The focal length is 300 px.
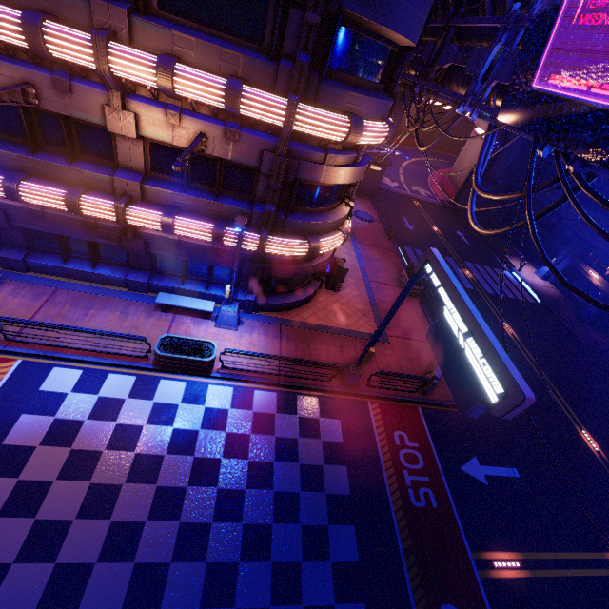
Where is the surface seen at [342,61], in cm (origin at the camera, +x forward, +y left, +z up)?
(976, -120, 779)

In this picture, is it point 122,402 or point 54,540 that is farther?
point 122,402

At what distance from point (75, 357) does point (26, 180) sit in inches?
252

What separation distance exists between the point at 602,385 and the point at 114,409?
27684mm

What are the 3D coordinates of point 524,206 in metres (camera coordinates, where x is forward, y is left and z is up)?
(34.47, -24.94, 11.04)

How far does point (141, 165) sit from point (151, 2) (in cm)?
459

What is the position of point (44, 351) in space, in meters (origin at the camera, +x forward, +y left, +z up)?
(11.16, 9.54, -1.73)

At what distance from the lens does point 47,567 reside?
24.6 ft

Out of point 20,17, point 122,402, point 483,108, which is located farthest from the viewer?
point 122,402

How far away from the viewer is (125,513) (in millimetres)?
8656

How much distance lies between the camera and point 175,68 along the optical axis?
8.38 metres

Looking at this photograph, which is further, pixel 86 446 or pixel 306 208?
pixel 306 208

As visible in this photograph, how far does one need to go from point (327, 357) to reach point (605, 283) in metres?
26.4

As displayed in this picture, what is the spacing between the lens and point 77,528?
8156 millimetres

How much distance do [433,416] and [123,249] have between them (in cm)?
1566

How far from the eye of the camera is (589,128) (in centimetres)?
625

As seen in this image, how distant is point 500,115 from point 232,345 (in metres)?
12.6

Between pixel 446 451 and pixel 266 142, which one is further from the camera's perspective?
pixel 446 451

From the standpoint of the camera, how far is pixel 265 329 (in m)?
15.0

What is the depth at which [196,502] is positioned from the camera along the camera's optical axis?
9.30 metres

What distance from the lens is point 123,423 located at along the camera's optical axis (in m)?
10.3

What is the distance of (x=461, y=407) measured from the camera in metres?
7.09

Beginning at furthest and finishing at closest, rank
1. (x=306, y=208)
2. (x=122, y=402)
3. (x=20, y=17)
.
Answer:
(x=306, y=208)
(x=122, y=402)
(x=20, y=17)
